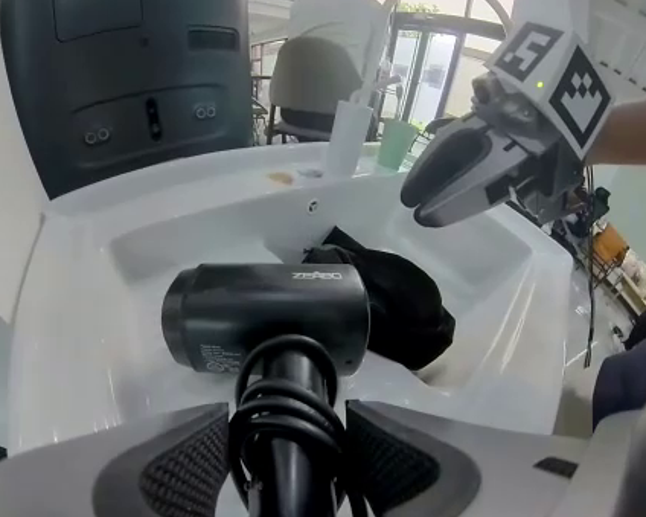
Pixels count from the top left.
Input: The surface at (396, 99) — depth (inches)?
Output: Around 191.2 in.
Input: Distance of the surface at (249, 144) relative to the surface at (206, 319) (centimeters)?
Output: Around 59.9 cm.
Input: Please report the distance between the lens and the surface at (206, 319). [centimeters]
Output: Around 11.4 cm.
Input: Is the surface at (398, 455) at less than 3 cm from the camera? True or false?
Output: False.
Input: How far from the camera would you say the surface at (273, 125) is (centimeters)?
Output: Around 109.5 cm.
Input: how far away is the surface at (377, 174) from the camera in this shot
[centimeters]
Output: Around 43.6 cm.
